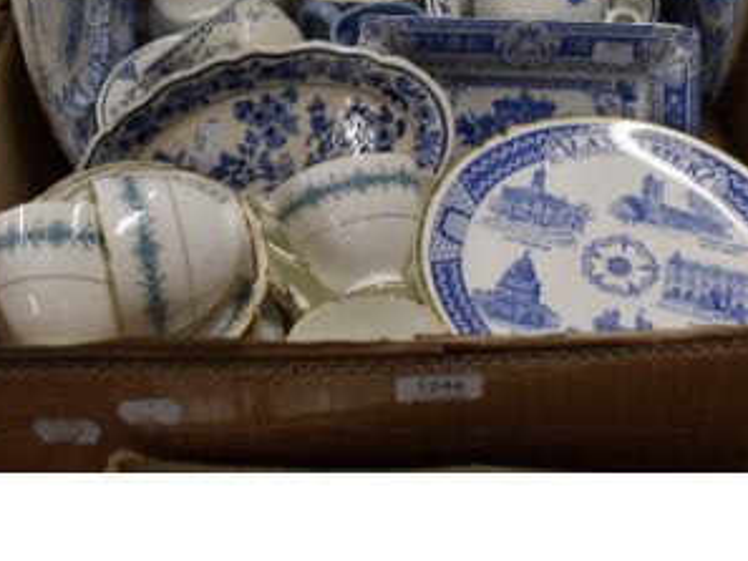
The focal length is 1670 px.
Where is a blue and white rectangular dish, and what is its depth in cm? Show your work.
Location: (550, 69)
Endpoints: (361, 44), (698, 81)
Span in pixels = sqrt((698 - 361)^2 + (81 - 44)^2) = 339 px
Real span: about 21.6 cm
Distance from the camera = focal length * real span / span in pixels = 1670 * 21.6 / 339 = 106.4 cm
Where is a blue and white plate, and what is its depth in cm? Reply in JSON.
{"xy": [610, 235], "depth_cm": 99.3}
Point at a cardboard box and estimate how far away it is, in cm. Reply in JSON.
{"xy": [467, 378], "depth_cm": 83.4}
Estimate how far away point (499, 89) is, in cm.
107.6
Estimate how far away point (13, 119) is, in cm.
102.8
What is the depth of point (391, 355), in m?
0.82
